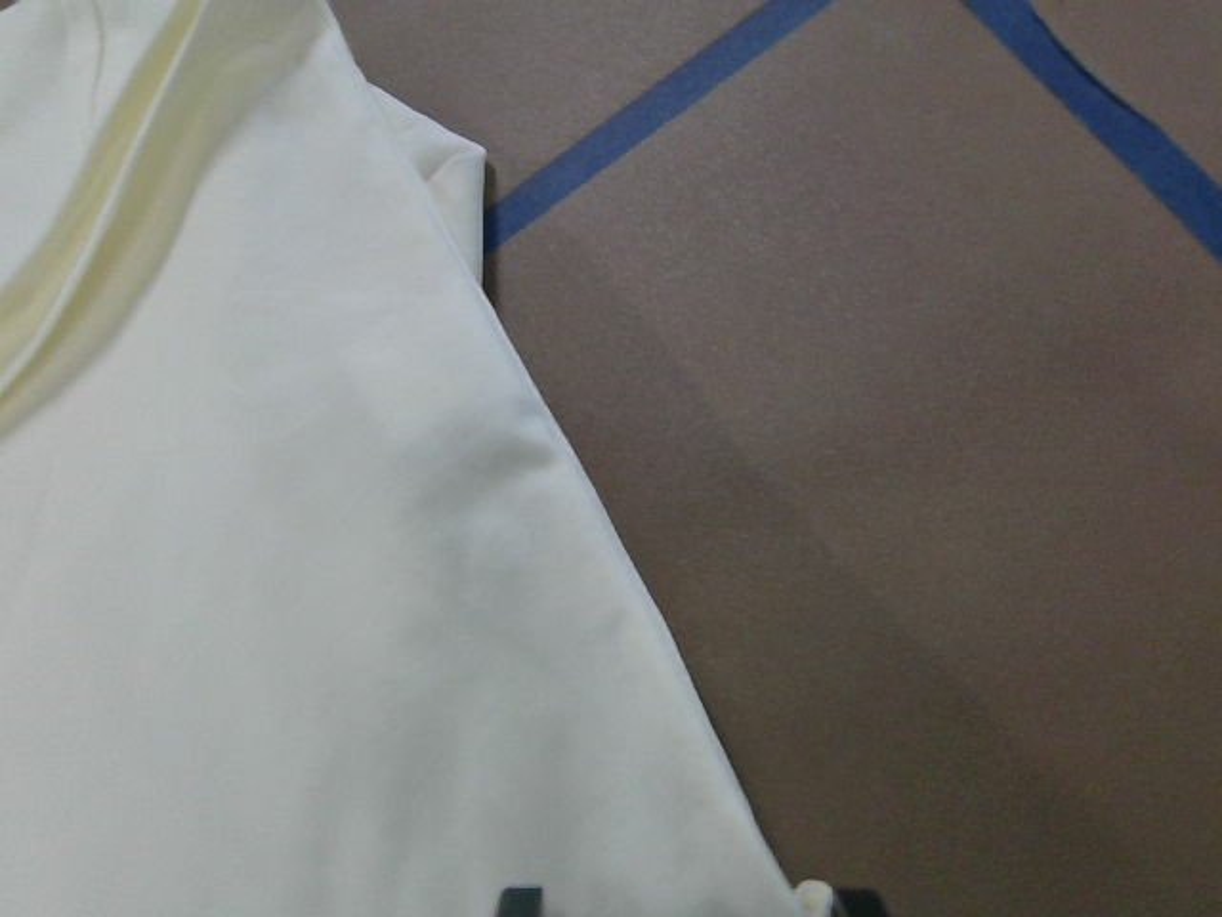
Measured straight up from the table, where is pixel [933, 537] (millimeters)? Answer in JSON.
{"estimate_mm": 0}

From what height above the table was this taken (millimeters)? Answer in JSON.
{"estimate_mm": 179}

